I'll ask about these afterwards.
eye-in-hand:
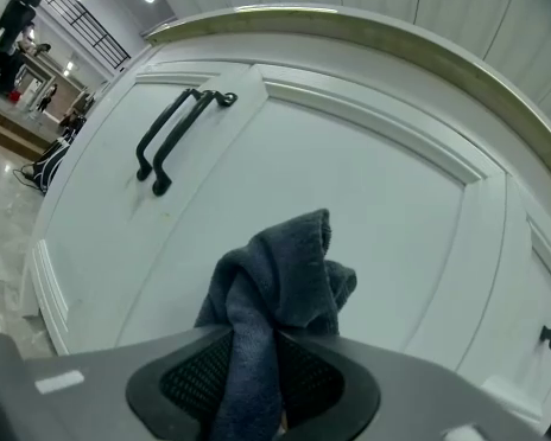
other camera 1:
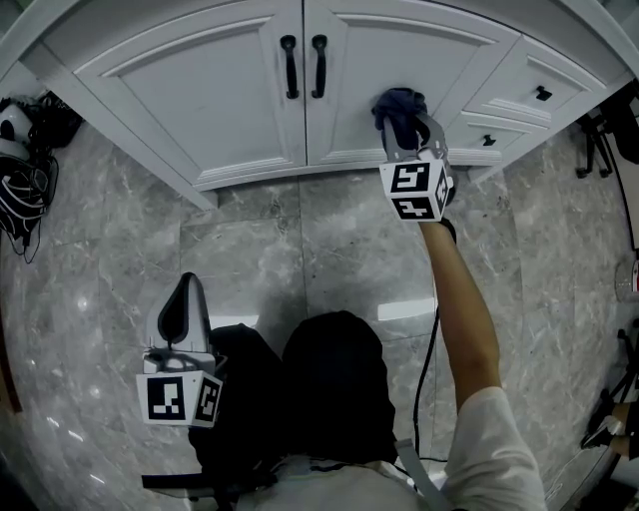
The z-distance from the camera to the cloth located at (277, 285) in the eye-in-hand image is 96 mm.
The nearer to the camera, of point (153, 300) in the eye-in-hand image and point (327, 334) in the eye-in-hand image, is point (327, 334) in the eye-in-hand image.
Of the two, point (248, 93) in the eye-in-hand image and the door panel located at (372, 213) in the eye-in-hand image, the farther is point (248, 93) in the eye-in-hand image.
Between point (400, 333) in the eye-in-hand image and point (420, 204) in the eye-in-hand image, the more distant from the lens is point (420, 204) in the eye-in-hand image.
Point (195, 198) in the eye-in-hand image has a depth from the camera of 133 mm.
